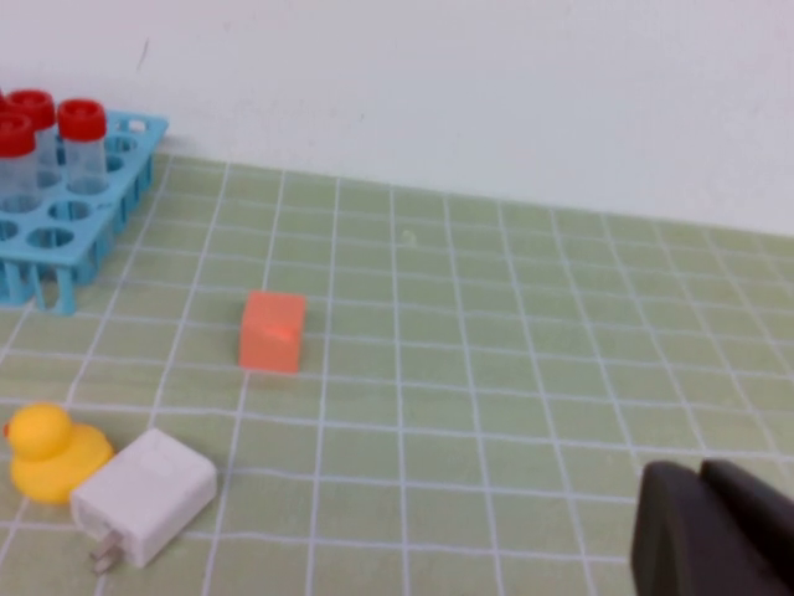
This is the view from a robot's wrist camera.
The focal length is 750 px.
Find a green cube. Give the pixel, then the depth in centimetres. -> Green cube not visible.
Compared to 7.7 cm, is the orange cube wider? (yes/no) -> No.
